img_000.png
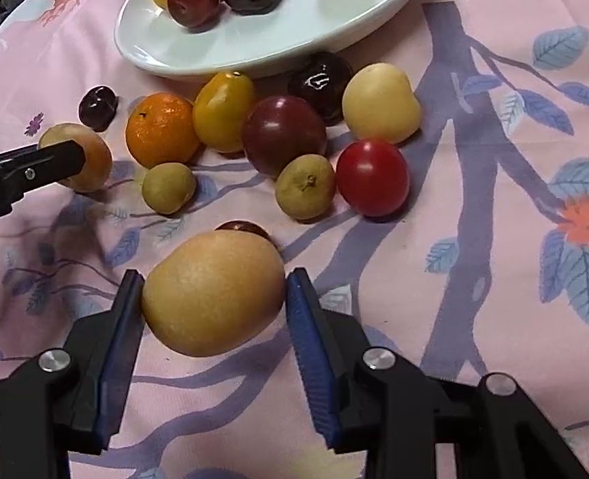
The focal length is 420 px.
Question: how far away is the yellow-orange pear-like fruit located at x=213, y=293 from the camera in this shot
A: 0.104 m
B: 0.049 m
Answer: A

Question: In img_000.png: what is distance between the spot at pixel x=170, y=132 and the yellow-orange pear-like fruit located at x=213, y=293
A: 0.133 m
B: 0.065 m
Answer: A

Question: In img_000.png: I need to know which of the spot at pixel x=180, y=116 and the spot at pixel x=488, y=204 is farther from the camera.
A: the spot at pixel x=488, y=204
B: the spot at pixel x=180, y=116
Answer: B

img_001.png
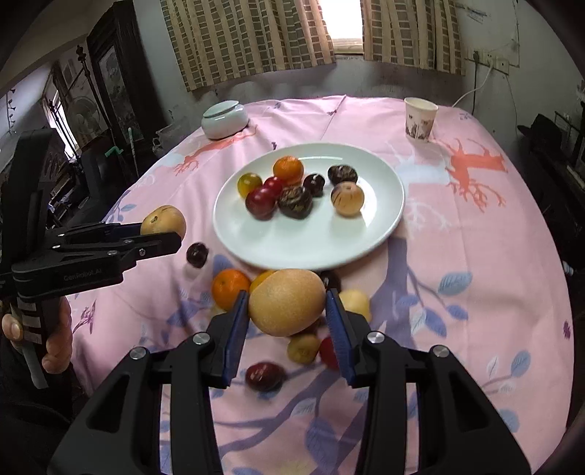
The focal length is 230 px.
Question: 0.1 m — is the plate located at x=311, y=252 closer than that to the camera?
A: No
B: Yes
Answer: A

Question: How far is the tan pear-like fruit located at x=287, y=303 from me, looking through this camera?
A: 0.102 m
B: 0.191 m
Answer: A

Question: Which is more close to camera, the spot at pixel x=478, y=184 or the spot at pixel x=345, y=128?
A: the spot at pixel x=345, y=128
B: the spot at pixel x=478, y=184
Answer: B

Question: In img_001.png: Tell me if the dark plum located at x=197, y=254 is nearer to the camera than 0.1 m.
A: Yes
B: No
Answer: B

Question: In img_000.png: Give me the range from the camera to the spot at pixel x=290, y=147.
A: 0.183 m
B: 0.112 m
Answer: A

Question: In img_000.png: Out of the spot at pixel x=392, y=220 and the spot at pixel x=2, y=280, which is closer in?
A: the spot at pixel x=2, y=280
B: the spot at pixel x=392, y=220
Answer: B

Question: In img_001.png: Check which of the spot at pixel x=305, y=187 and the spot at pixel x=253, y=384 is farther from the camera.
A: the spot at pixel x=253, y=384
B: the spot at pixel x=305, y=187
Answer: B

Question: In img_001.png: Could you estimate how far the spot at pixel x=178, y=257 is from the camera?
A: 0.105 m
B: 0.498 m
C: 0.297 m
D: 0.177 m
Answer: C

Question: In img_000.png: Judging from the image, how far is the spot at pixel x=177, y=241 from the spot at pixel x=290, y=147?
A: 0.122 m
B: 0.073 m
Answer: B

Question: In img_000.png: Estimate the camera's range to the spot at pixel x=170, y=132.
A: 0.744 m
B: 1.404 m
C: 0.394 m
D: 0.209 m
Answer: D

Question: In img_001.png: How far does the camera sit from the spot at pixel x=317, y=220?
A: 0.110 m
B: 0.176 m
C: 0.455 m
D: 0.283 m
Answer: D

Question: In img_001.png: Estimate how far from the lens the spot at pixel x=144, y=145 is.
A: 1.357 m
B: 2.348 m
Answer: A

